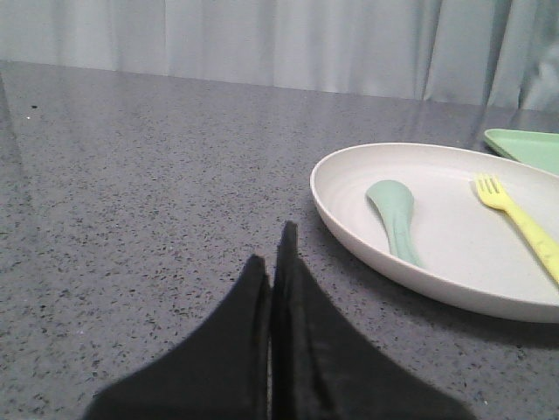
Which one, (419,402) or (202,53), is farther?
(202,53)

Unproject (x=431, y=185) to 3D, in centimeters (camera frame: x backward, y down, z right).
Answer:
(-39.0, -0.4, 13.7)

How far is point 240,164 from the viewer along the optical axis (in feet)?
1.337

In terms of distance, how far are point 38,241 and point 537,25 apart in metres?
0.765

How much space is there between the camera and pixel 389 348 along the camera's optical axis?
20.9 cm

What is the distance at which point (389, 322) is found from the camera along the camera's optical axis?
8.89 inches

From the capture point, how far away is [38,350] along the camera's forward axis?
7.49 inches

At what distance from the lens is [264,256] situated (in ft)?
0.891

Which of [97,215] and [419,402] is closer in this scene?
[419,402]

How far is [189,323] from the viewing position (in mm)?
212

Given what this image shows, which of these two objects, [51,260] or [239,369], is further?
[51,260]

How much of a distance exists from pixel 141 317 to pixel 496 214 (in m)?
0.286

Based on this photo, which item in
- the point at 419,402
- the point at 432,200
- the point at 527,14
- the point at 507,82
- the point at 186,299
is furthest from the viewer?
the point at 507,82

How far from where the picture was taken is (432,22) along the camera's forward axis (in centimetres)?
68.6

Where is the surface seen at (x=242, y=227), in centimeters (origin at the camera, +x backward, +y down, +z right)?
(-30.2, 2.6, -2.7)

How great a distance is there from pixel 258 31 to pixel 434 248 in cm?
52.5

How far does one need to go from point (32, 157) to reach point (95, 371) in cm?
26.2

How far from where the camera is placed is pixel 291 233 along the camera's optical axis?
12.9cm

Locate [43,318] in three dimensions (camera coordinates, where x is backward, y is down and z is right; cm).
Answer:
(-20.7, 6.1, -11.4)

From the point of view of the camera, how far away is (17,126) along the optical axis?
17.69 inches

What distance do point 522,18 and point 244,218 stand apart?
61.5 centimetres

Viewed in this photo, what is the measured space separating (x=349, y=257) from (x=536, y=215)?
0.177 meters

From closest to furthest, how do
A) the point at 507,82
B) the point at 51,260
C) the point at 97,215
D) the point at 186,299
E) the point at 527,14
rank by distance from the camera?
the point at 186,299, the point at 51,260, the point at 97,215, the point at 527,14, the point at 507,82
